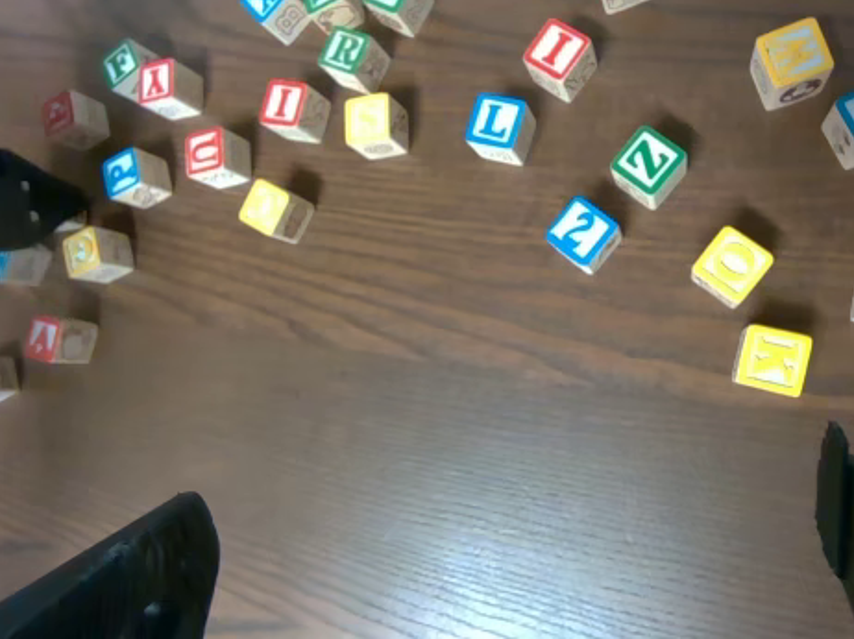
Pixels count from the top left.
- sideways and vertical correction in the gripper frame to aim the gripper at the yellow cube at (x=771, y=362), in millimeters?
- Right by 133mm, then down by 77mm.
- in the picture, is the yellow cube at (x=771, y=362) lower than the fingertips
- No.
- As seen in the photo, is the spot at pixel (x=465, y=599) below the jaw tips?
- Yes.
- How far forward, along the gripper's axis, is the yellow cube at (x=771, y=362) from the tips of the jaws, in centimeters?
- 18.4cm.
